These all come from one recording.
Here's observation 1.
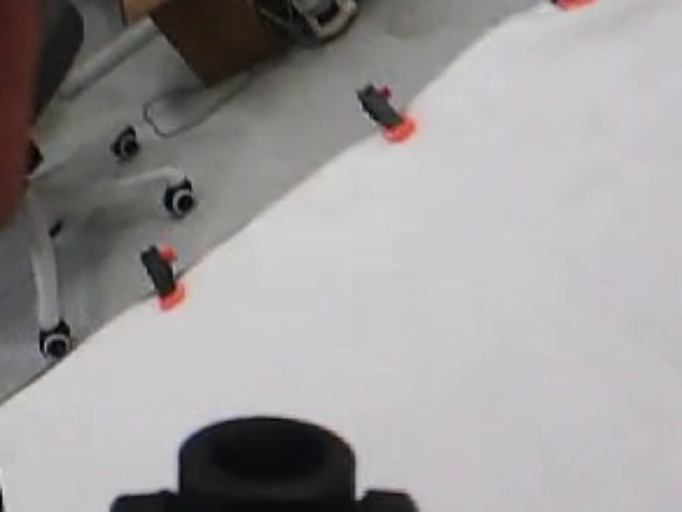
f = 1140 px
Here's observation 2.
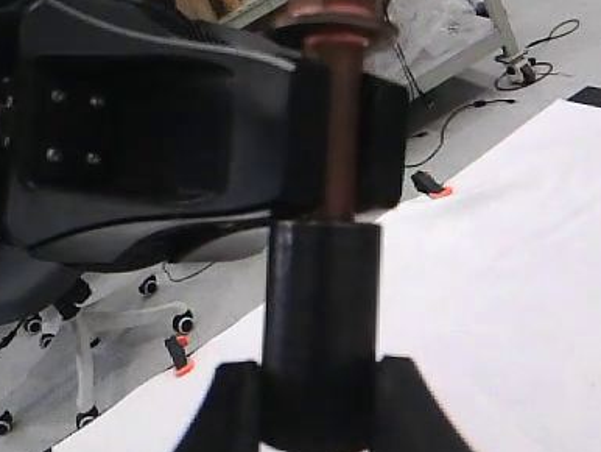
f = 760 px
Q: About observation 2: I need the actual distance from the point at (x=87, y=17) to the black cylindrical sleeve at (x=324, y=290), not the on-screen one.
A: 2.9 in.
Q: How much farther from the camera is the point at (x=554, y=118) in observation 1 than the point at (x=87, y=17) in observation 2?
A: 18.6 in.
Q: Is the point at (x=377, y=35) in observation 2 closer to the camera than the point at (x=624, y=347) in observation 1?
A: Yes.
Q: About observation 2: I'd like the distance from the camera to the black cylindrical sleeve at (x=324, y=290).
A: 4.4 in.
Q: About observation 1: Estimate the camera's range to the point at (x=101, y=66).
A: 119.3 in.
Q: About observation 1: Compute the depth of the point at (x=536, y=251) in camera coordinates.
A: 21.7 in.
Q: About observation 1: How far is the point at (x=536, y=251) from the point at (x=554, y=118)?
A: 3.9 in.
